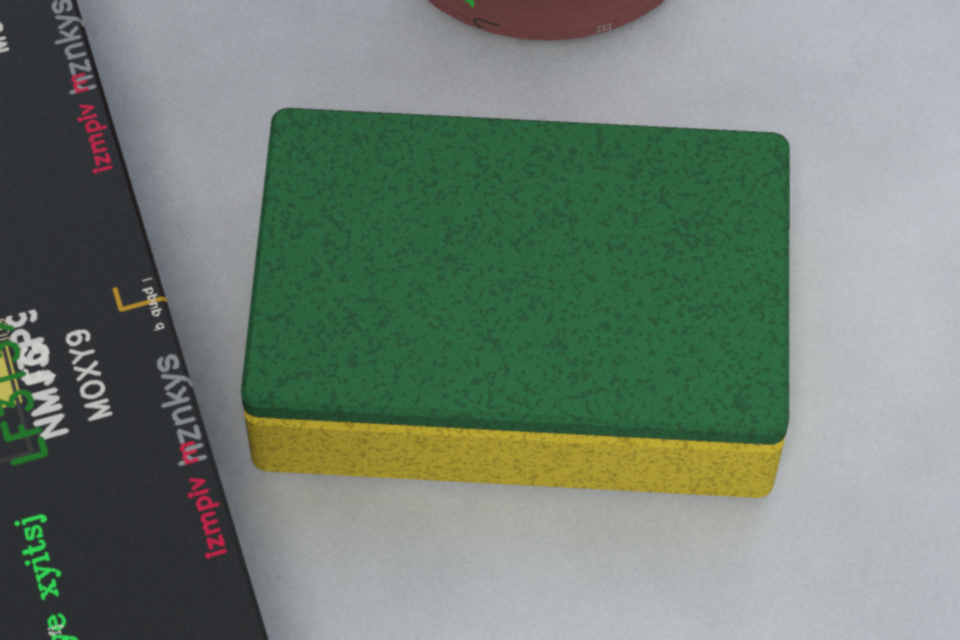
The distance from the camera to the sponge at pixel (521, 303) is 18.3 inches.
Point (22, 217) lies at a distance from the sponge at pixel (521, 303) of about 3.5 inches.
Comparing point (99, 488) with point (625, 147), the nearer to the camera is point (99, 488).
